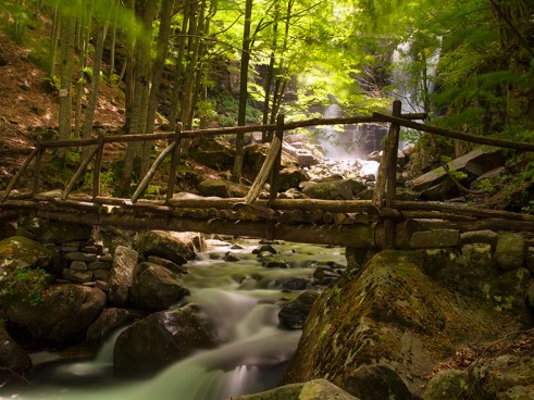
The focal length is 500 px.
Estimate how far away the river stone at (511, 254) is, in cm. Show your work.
Opposite edges: (509, 232), (509, 270)
Physical size ~ 35.6 cm
Size in pixels = 270 - 232 = 38 px
Depth = focal length * physical size / size in pixels = 500 * 35.6 / 38 = 468.4 cm
